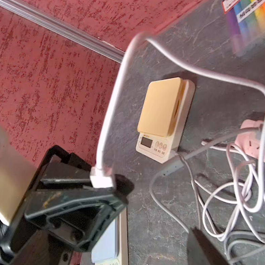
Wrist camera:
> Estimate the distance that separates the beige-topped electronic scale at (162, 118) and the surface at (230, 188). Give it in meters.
Looks like 0.193 m.
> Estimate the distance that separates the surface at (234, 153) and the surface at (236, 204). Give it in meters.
Looks like 0.074 m.
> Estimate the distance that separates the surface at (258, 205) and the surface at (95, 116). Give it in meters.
Looks like 0.629 m.
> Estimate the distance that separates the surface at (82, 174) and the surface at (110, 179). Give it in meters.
Looks like 0.040 m.
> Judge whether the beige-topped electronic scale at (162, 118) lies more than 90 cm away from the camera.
no
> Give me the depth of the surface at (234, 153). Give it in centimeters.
Looks like 37.9 cm.
